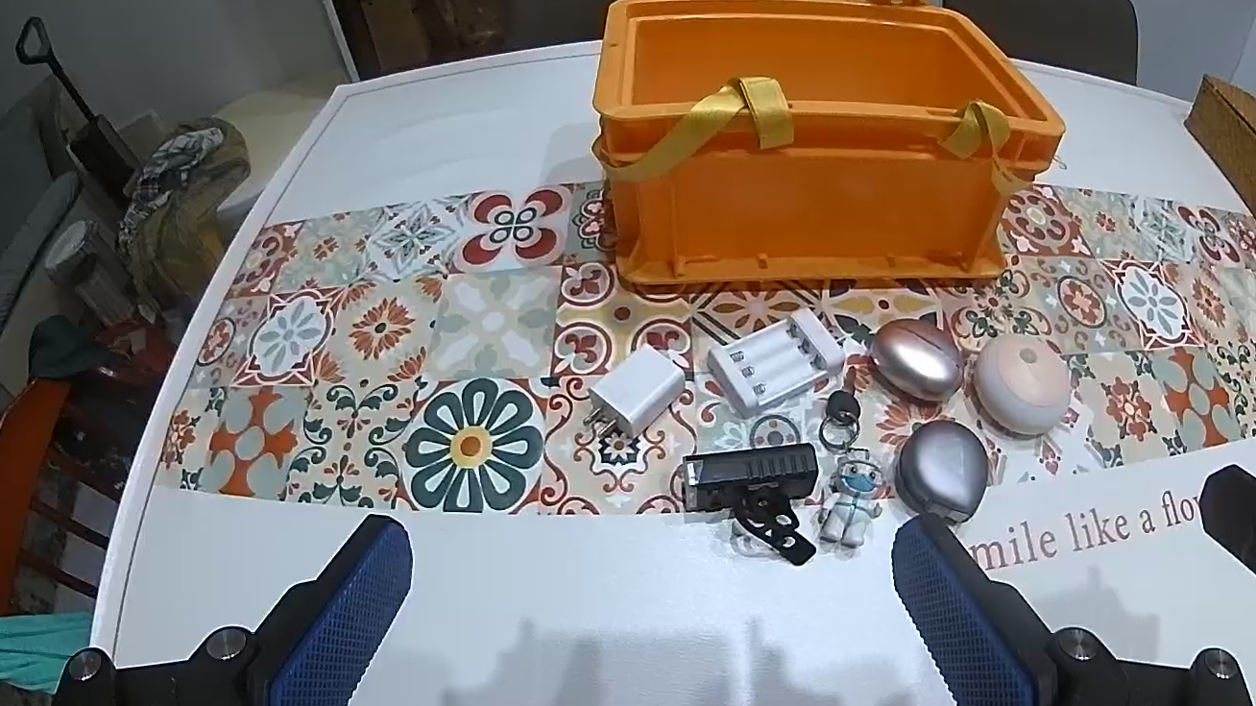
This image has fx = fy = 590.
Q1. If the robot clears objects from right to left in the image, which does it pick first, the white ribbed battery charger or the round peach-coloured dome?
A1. the round peach-coloured dome

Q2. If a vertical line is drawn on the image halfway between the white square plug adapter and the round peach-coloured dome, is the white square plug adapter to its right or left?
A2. left

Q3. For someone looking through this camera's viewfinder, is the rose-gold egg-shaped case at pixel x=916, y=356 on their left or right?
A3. right

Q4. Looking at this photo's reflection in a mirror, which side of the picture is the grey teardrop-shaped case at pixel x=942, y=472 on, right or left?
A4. left

